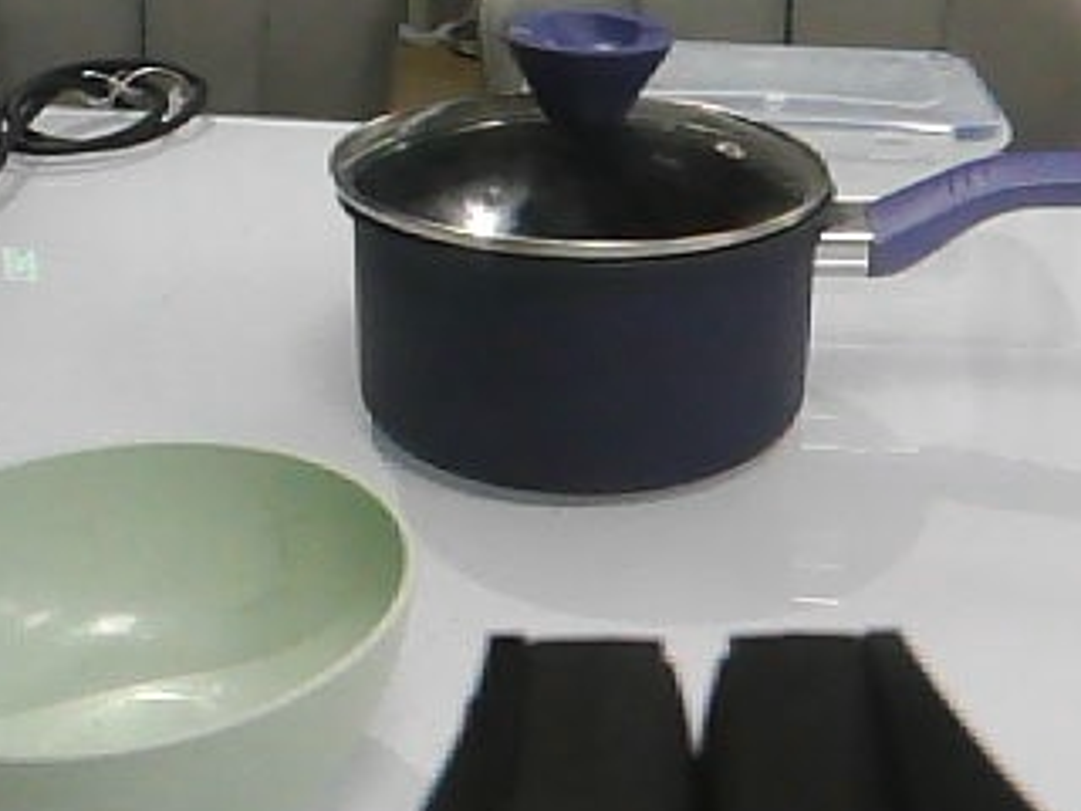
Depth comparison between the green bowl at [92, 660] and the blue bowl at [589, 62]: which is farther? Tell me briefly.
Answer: The blue bowl is the more distant one.
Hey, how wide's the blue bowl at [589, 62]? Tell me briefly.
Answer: Just about 1.8 inches.
